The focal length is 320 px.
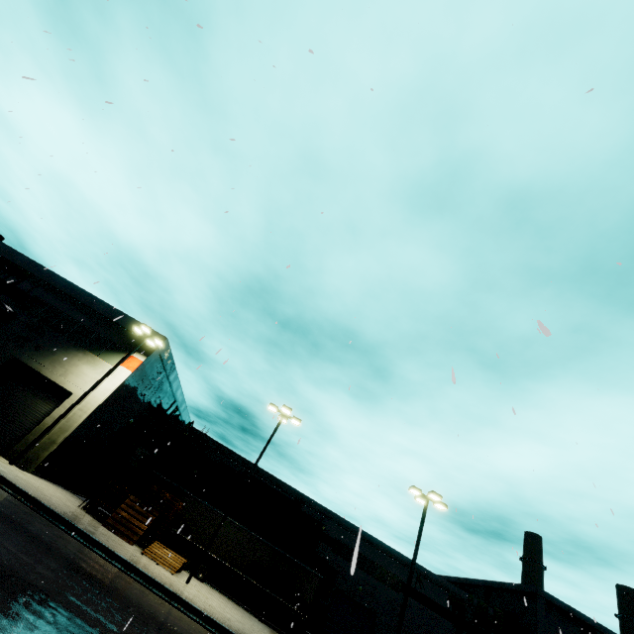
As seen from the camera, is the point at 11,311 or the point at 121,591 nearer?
the point at 121,591

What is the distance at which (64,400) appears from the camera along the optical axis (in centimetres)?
2072

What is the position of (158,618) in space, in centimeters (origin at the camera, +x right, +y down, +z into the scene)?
(-466, 885, 930)

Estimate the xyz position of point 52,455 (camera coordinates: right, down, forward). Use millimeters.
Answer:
(-15935, 8310, 19062)

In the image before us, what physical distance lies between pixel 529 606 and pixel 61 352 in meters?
59.2

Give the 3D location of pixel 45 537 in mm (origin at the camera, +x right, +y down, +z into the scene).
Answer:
(-8578, 6953, 10000)

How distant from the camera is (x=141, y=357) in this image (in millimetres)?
23328

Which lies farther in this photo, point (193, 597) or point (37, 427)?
point (37, 427)

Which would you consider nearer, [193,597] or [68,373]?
[193,597]

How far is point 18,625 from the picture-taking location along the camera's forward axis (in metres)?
4.98

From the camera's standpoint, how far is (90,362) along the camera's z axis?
2253 centimetres

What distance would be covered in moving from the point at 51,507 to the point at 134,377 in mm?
11205

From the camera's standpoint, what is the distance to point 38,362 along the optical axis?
21766mm

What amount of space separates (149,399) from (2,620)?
81.3 ft

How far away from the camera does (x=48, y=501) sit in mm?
13719

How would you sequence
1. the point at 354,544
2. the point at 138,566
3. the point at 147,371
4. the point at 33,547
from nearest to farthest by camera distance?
the point at 33,547, the point at 138,566, the point at 147,371, the point at 354,544

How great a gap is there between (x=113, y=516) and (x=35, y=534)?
8503mm

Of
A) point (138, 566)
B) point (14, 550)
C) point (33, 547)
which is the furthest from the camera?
point (138, 566)

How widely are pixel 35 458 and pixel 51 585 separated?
15736 mm

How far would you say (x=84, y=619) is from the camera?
21.3 feet

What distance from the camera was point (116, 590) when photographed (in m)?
9.36

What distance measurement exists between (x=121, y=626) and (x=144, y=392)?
69.6 ft

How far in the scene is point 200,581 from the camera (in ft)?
62.9
